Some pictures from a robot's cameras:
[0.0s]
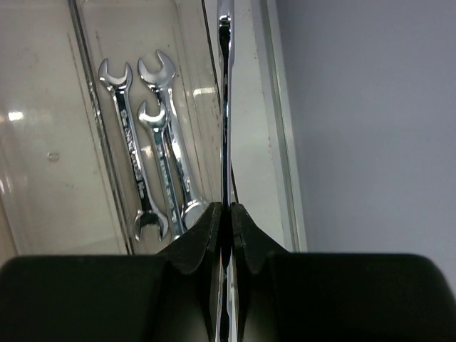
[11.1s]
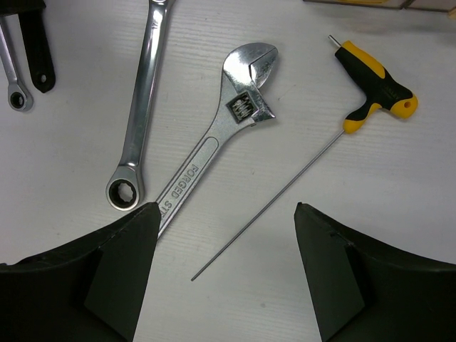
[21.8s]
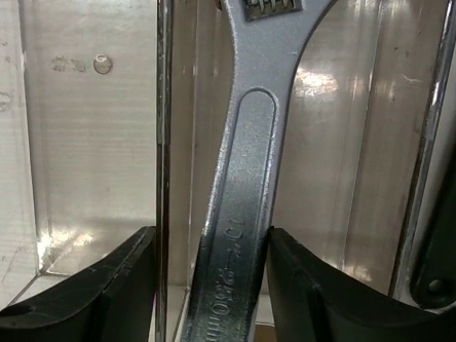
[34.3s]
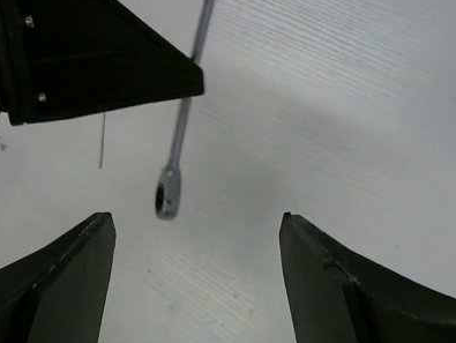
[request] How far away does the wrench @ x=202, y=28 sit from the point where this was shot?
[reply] It's about 386 mm away.
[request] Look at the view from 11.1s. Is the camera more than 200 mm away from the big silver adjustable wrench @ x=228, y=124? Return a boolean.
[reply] True
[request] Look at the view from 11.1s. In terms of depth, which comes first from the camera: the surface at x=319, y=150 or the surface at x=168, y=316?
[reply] Looks like the surface at x=319, y=150.
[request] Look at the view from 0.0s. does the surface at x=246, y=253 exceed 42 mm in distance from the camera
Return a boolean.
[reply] True
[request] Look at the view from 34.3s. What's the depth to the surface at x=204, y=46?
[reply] The camera is 386 mm from the surface at x=204, y=46.
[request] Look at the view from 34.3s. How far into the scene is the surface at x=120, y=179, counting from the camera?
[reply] Its depth is about 410 mm.
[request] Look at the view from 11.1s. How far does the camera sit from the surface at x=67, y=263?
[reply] 69 mm or so.
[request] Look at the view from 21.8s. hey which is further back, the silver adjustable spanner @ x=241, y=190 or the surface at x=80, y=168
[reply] The surface at x=80, y=168 is more distant.
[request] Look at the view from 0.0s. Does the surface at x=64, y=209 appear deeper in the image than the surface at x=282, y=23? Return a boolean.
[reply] False
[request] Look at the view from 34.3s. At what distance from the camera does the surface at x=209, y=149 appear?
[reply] Its depth is about 381 mm.
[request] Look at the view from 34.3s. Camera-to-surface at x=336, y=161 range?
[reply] The camera is 346 mm from the surface at x=336, y=161.
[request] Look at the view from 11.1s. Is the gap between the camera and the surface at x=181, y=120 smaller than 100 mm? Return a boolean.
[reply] False
